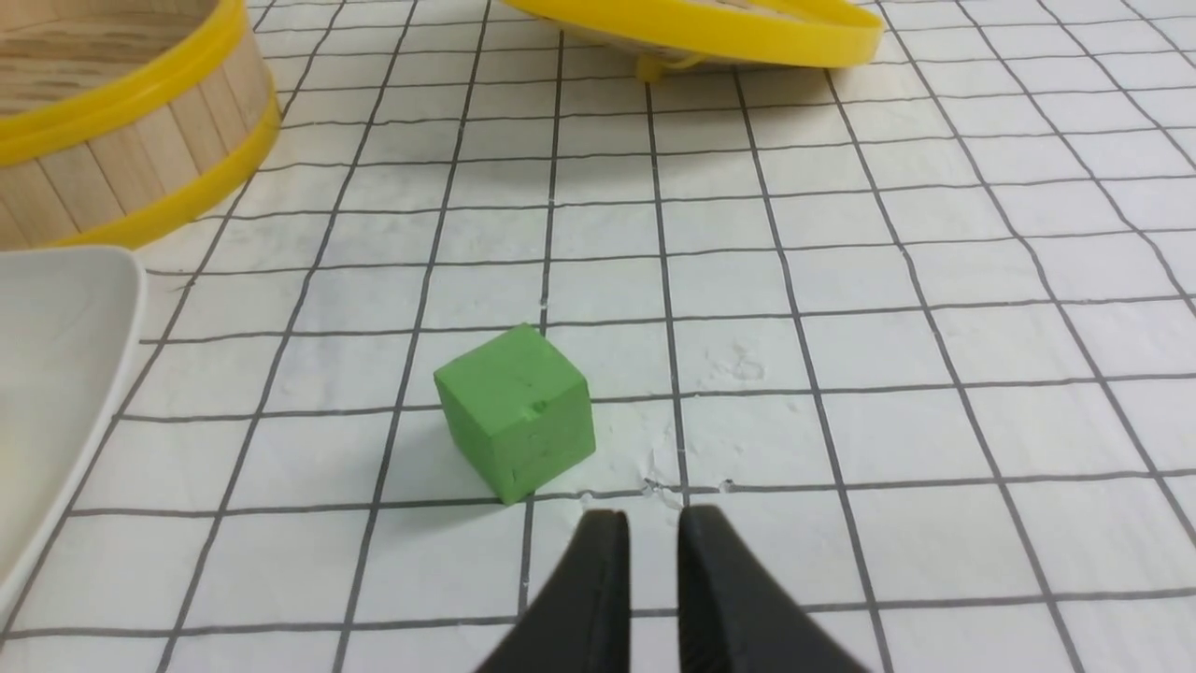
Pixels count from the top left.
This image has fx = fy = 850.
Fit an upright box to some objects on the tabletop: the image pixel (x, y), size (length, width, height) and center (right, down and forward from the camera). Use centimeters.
green cube: [515, 407], [3.6, 3.4, 3.6], [-2.5, 2.7, 26.2] cm

